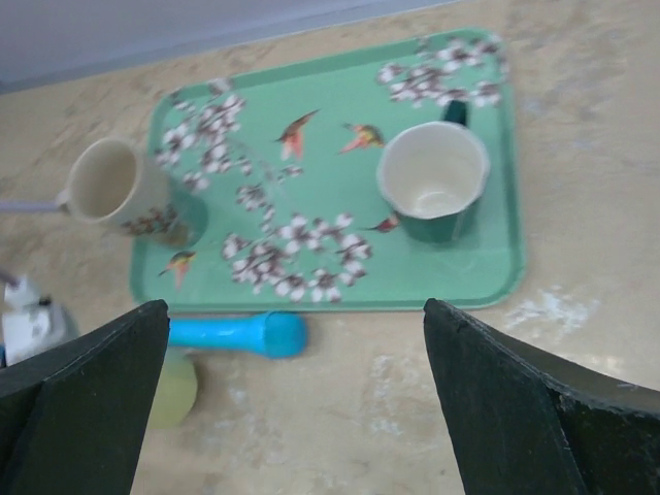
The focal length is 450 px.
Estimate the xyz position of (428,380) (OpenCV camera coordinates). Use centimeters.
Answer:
(9.2, 12.6, 43.0)

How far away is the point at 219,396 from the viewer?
48.5 cm

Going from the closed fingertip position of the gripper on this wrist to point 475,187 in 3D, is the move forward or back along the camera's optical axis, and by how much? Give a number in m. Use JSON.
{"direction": "forward", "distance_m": 0.207}

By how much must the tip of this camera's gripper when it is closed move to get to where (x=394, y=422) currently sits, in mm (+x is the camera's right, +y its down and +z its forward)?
(73, 138, 281)

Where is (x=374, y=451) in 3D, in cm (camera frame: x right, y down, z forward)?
(4.2, 19.4, 42.6)

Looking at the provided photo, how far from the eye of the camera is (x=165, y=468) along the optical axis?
47.9cm

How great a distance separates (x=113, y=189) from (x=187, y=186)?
0.361 feet

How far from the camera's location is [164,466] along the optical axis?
1.574 ft

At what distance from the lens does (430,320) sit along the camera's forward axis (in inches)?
5.65

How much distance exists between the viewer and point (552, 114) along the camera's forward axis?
1.524ft

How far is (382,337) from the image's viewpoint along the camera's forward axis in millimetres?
453

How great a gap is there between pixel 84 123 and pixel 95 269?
0.246 meters

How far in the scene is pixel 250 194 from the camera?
53.7 centimetres

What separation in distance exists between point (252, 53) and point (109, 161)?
0.857ft

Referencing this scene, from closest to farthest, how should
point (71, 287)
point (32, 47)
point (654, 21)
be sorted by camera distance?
point (654, 21)
point (71, 287)
point (32, 47)

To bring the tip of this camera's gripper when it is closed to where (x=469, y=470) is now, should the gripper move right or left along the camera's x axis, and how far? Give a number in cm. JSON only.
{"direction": "right", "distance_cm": 4.7}

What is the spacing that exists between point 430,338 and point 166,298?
457 mm

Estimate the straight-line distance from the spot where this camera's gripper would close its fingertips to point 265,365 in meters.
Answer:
0.351

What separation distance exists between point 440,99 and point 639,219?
22.3 centimetres

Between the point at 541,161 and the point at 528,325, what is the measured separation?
0.531ft

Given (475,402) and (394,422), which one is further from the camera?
(394,422)

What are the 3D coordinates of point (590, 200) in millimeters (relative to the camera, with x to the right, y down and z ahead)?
(241, -44, 433)

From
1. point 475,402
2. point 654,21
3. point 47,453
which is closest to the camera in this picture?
point 47,453

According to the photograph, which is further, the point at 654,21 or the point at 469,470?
the point at 654,21

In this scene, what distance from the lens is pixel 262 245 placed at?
1.685 ft

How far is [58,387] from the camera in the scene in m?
0.077
